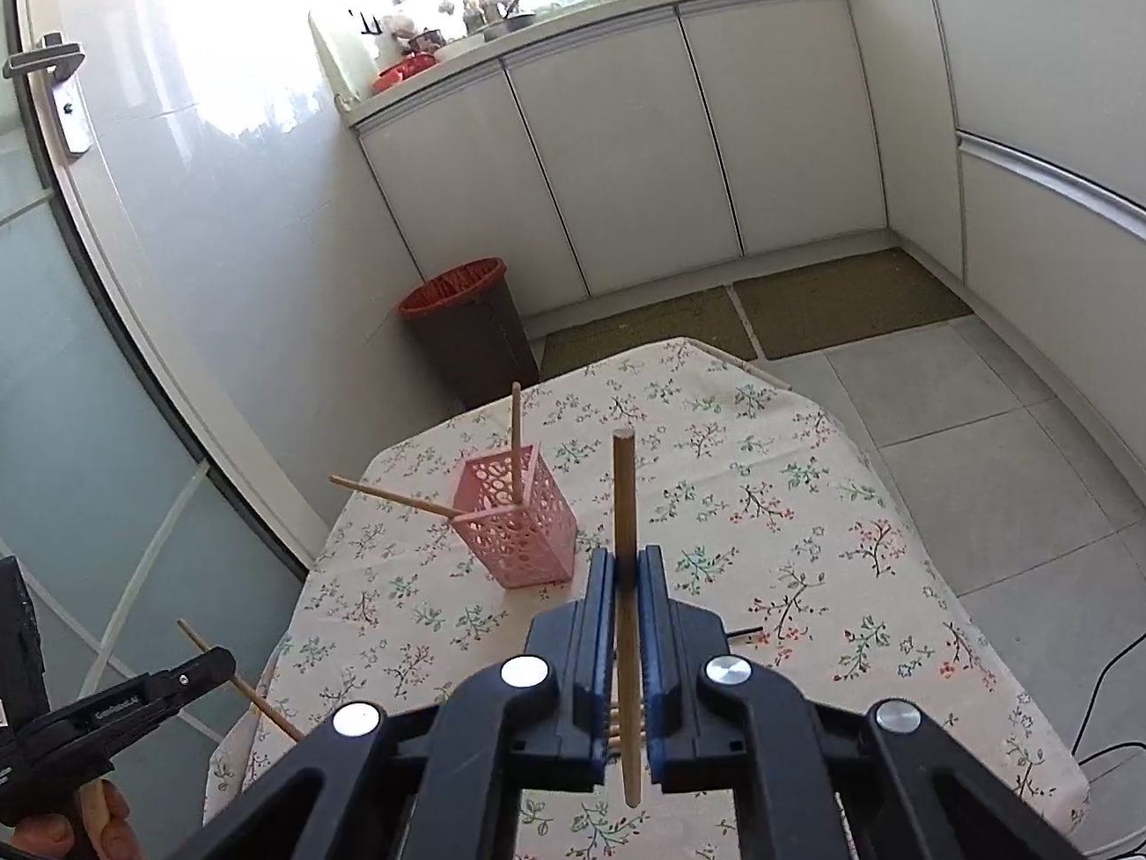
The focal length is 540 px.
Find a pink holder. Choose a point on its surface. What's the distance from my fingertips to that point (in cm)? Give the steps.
Where the fingertips would meet: at (631, 583), depth: about 12.9 cm
Pink holder: at (521, 544), depth: about 42.4 cm
Ahead = object depth - fingertip depth = 42.4 - 12.9 = 29.5 cm
Right of the fingertips: about -8.6 cm
Down from the fingertips: about 5.2 cm
Straight-line distance = sqrt(ahead^2 + right^2 + down^2) = sqrt(29.5^2 + (-8.6)^2 + 5.2^2) = 31.2 cm
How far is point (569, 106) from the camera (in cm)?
104.9
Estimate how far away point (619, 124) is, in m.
1.081
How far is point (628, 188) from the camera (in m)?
1.180
